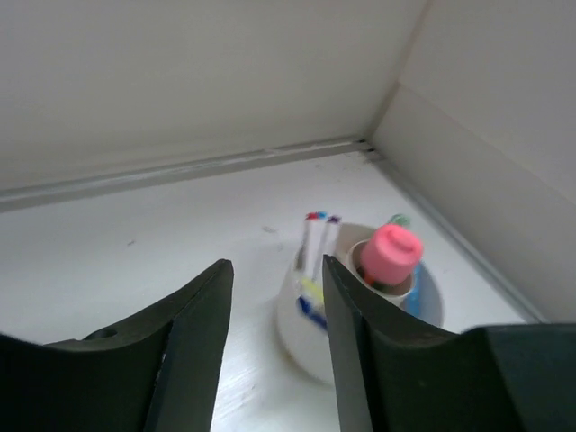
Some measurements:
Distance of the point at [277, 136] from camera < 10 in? no
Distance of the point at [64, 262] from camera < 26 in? yes
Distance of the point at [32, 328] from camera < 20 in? yes
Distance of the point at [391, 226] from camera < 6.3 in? no
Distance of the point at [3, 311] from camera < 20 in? yes
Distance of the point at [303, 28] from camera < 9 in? no
